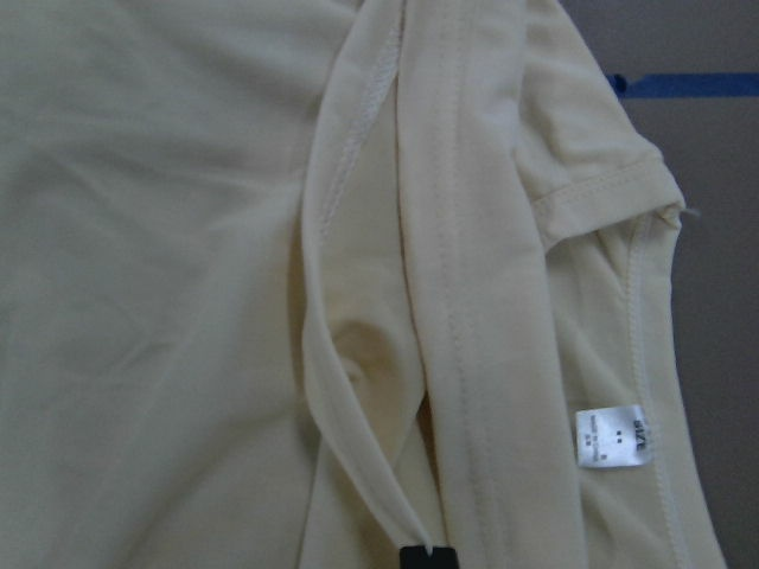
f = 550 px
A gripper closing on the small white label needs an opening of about 25 mm.
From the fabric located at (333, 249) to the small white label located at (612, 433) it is 114 mm.
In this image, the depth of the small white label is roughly 187 mm.
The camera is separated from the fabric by 191 mm.
